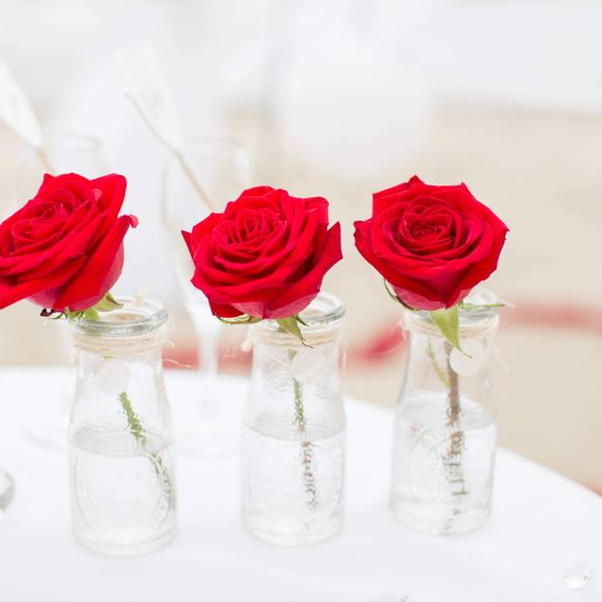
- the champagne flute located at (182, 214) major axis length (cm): 20.6
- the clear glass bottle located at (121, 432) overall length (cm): 14.3
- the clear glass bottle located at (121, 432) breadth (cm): 5.7
